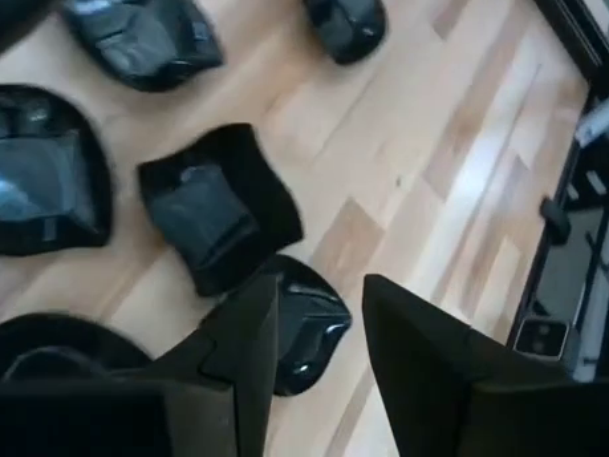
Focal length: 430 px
the glossy black mini plate seen at column 138, row 23 z distance from camera (cm): 26.4
width (the glossy black squarish plate seen at column 218, row 199) (cm): 8.4
